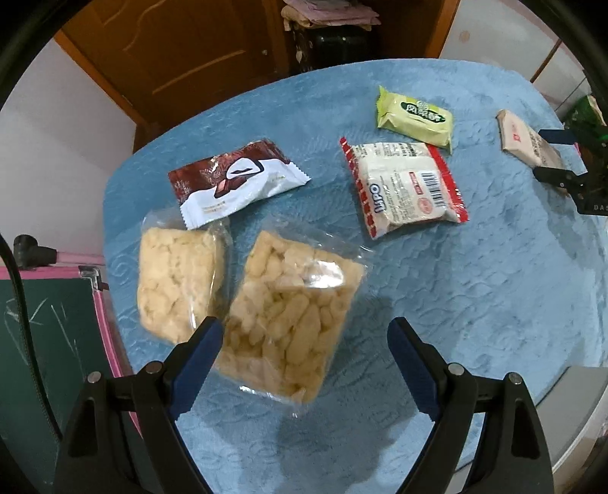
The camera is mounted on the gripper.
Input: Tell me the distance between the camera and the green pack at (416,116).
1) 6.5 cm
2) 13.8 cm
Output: 2
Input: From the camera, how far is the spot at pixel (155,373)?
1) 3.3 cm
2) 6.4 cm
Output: 2
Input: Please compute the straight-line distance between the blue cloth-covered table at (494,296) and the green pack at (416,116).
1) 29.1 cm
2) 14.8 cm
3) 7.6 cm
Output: 2
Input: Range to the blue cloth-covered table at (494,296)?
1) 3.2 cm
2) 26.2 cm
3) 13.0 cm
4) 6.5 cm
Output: 3
